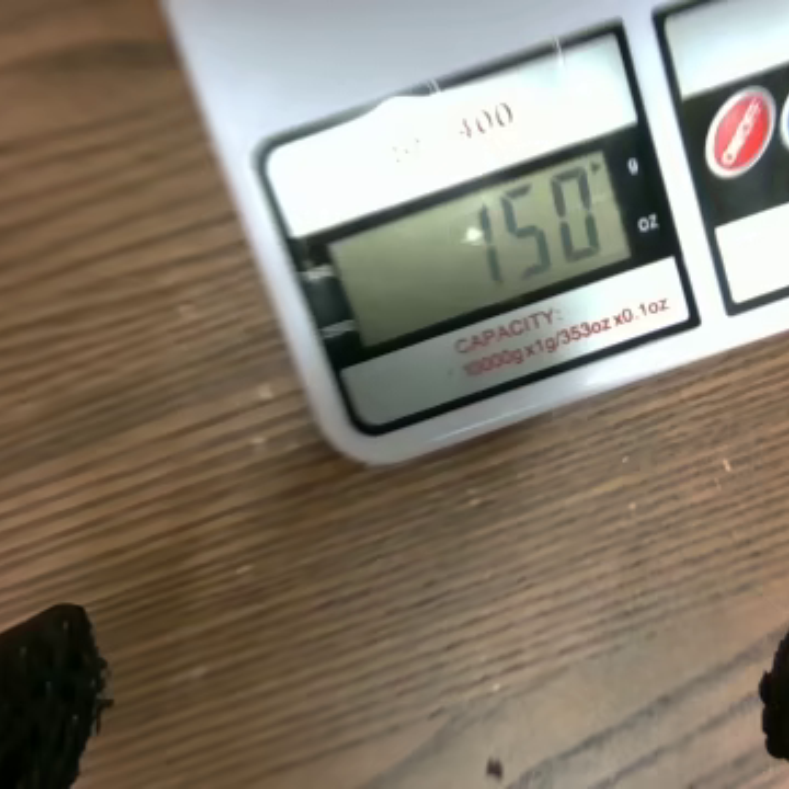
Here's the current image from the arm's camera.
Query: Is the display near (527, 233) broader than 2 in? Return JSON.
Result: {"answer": false}
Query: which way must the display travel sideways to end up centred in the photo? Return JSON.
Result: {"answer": "left"}
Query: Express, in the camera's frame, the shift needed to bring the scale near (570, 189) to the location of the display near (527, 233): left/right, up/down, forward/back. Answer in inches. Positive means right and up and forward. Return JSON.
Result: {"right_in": -0.3, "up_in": -0.3, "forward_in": 0.0}
